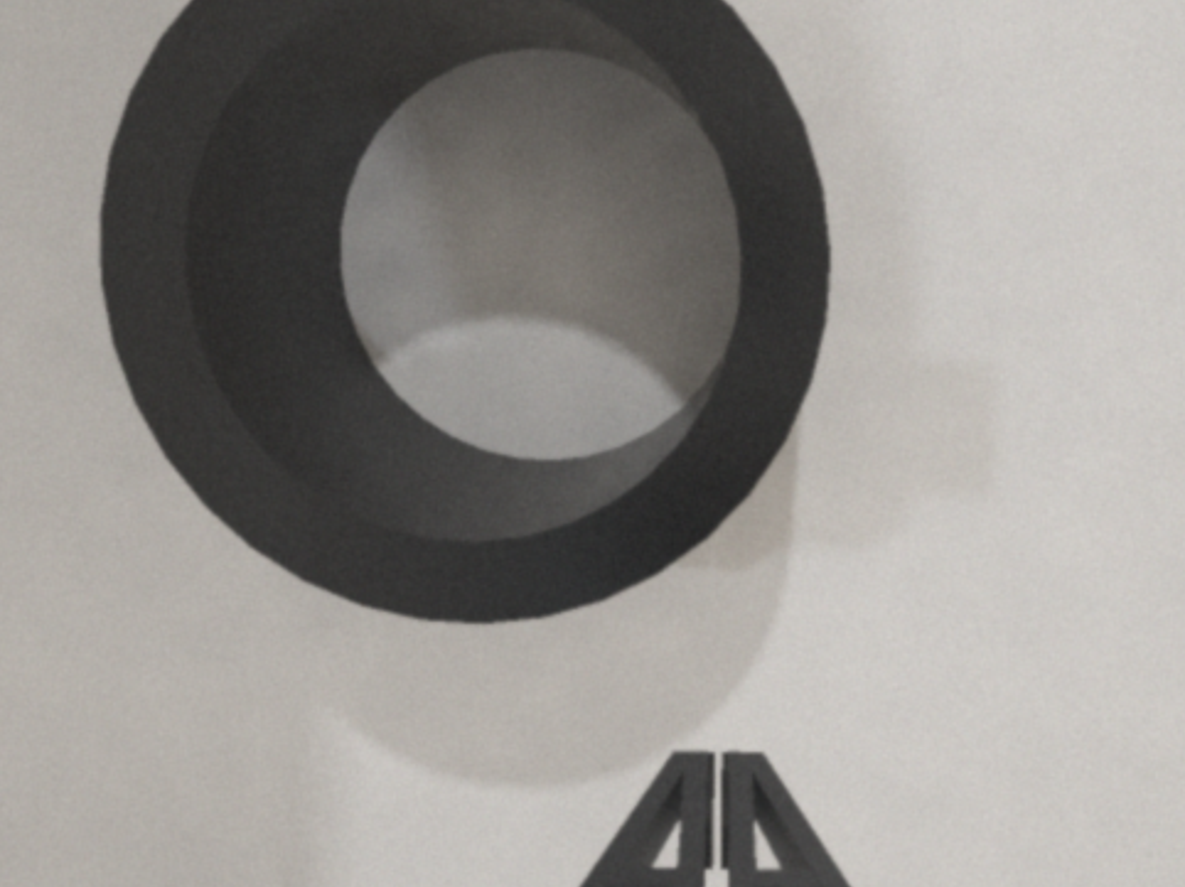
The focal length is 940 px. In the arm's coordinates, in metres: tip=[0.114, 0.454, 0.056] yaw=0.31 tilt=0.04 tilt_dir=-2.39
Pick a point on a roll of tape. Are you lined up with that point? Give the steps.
Roll of tape: at (266, 251)
Spot straight below the gripper: (731, 609)
Error right in the image ≈ -0.074 m
Error up in the image ≈ 0.069 m
Image right, in the arm's axes = (cos(yaw), sin(yaw)) = (cos(0.31), sin(0.31)) = (0.952, 0.305)
Image up, in the arm's axes = (-sin(yaw), cos(yaw)) = (-0.305, 0.952)
Move = error right * image right + error up * image up = -0.074 * (0.952, 0.305) + 0.069 * (-0.305, 0.952) = (-0.091, 0.043) m
Goal = tip + move = (0.114, 0.454) + (-0.091, 0.043) = (0.023, 0.497) m
Distance to move = sqrt((-0.091)^2 + 0.043^2) = 0.101 m
Lined up (within 0.02 m)? 0.101 >= 0.02, so no
